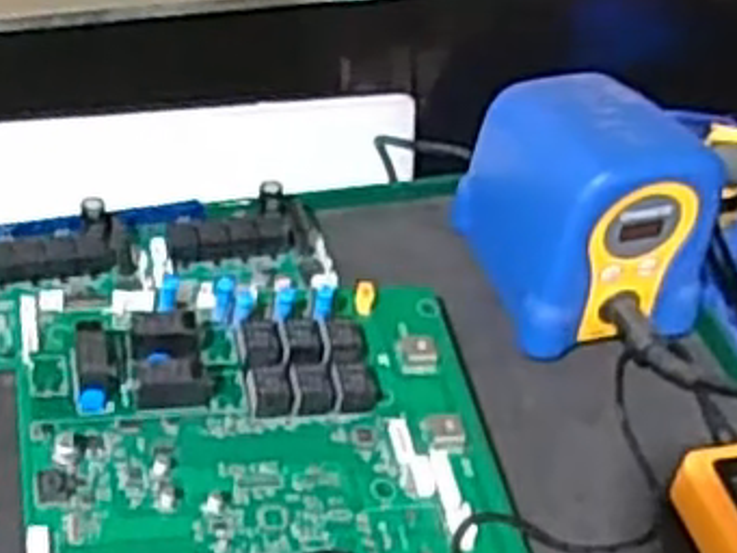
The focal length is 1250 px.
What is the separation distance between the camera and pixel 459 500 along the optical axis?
534 millimetres

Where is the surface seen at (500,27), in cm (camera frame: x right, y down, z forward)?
(13.3, -25.6, 129.4)

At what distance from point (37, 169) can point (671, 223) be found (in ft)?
1.79

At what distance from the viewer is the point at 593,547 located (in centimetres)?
55.0

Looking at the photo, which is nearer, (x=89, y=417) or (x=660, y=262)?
(x=89, y=417)

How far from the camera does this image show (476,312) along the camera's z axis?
65.0 cm

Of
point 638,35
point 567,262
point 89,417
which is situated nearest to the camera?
point 89,417

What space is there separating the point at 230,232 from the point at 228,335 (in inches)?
4.08

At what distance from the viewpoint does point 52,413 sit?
1.699 ft

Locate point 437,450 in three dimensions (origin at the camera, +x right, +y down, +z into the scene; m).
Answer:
(0.029, 0.075, 0.551)

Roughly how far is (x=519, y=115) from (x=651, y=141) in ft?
0.28

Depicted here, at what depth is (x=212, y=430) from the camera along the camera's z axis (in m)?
0.53

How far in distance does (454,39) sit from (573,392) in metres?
0.75

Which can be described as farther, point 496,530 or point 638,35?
point 638,35

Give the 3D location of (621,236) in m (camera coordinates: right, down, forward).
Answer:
(0.115, -0.019, 0.594)

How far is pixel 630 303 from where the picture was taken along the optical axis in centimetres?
62.1

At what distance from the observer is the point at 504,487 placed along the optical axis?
561 mm

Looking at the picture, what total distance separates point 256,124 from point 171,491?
1.747 ft

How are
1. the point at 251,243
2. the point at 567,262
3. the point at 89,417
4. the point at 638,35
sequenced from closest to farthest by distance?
the point at 89,417
the point at 567,262
the point at 251,243
the point at 638,35

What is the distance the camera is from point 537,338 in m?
0.62

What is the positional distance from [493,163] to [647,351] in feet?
0.40

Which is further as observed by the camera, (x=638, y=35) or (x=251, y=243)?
(x=638, y=35)

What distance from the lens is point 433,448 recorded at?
0.55m
